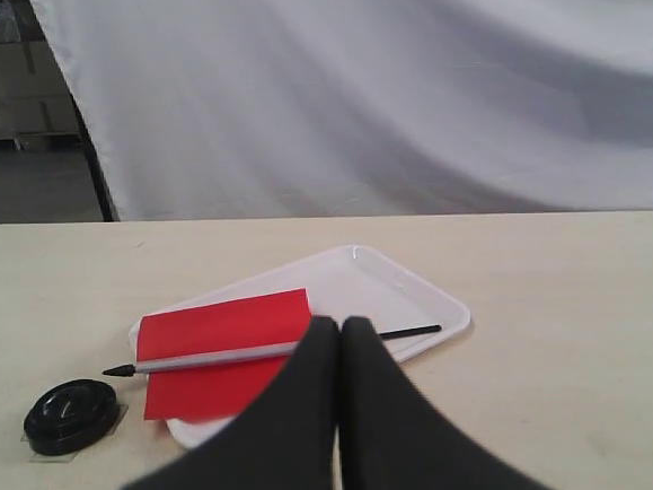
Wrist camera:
> Tell me how far into the scene pixel [361, 330] sits, measured from the camera. Report lengths in millimeters. Use a full sentence.
Looking through the camera, pixel [361, 330] is about 114 millimeters away.
> Give the depth of pixel [31, 87] relative to the camera. Report lengths in millimeters. Use a full sentence.
The picture puts pixel [31, 87] at a depth of 3453 millimeters.
> How much distance separates the camera from pixel [484, 86] in millimeters? Use a full sentence.
The z-distance from the camera to pixel [484, 86] is 1092 millimeters.
> whether pixel [522, 376] is farther from the viewer than pixel [389, 15]
Return a boolean.
False
> What is the depth value of pixel [236, 166] in millimeters? Use a full sentence.
The distance between the lens and pixel [236, 166] is 1275 millimeters.
> Camera-to-pixel [546, 204] range in millimeters? Use a full sentence.
From the viewpoint of this photo, pixel [546, 204] is 1152 millimeters away.
